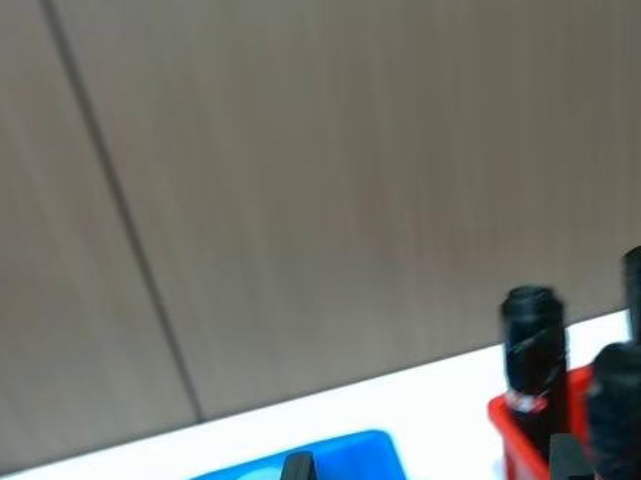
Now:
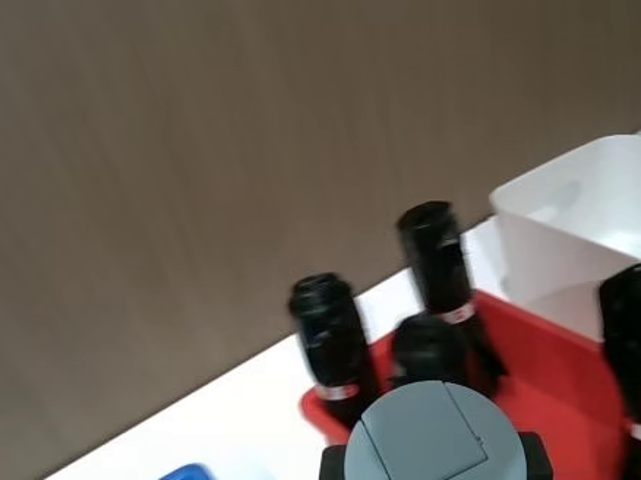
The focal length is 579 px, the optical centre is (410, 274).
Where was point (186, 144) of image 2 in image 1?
[441, 149]
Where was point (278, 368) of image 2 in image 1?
[473, 372]
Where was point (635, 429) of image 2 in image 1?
out of view
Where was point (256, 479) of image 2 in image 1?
[430, 464]
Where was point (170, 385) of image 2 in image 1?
[376, 360]
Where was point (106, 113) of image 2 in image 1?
[383, 112]
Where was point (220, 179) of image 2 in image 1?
[462, 185]
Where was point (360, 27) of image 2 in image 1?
[628, 62]
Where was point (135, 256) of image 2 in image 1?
[376, 239]
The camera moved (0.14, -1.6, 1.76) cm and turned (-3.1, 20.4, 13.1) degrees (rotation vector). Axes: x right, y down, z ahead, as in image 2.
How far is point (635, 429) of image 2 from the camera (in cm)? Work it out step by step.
Match in image 1: out of view, so can't triangulate
Estimated depth ≈ 32.9 cm
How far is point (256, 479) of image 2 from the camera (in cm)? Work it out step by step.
Match in image 1: (430, 464)
Lens distortion: small
Corrected for the turn = (430, 464) rotated by (3.1, -20.4, -13.1) degrees = (262, 451)
Disparity in y = 451 − 479 = -28 px
Pixels from centre = 451 − 274 = 177 px
Depth = (focal length × move down − pixels from centre × move ahead) ÷ disparity = (579 × (-1.6) − 177 × 1.76) ÷ (-28) = (-926.4 − 311.52) ÷ (-28) = -1237.92 ÷ (-28) = 44.2 cm
